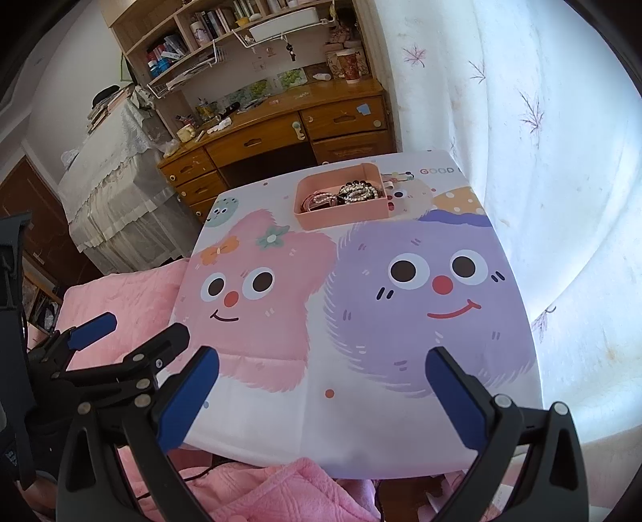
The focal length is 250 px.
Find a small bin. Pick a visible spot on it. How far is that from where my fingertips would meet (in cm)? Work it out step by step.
Where the fingertips would meet: pixel (324, 344), depth ≈ 12.9 cm
Small bin: pixel (328, 182), depth ≈ 52.1 cm
Forward = object depth - fingertip depth = 52.1 - 12.9 = 39.2 cm
Right of the fingertips ≈ 1.3 cm
Down from the fingertips ≈ -24.7 cm
Total distance = sqrt(forward^2 + right^2 + down^2) = sqrt(39.2^2 + 1.3^2 + (-24.7)^2) = 46.4 cm
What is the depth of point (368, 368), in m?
0.310
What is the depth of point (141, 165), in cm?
101.3
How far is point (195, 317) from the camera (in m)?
0.445
